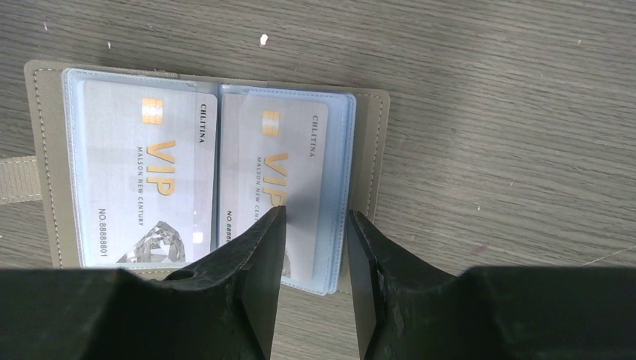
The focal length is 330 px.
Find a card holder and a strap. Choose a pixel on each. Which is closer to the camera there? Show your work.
Card holder: pixel (43, 71), depth ≈ 13.6 cm
Strap: pixel (19, 168), depth ≈ 18.5 cm
Comparison: 13.6 < 18.5
Answer: card holder
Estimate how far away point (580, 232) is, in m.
0.160
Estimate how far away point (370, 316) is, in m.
0.080
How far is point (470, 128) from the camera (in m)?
0.154
